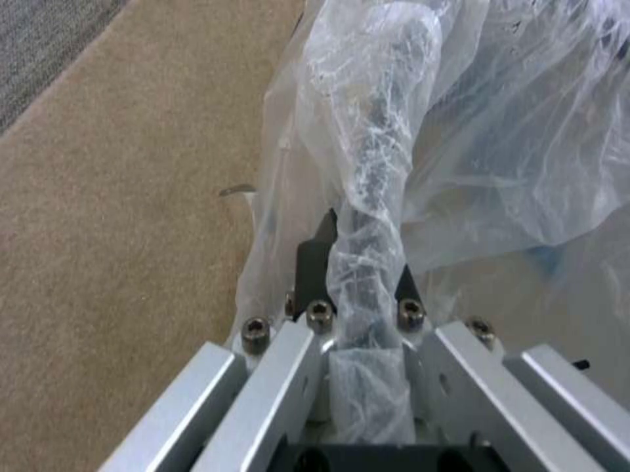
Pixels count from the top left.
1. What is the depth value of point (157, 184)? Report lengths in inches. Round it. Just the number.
15
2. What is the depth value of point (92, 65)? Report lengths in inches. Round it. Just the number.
16
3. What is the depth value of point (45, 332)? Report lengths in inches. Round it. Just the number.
13
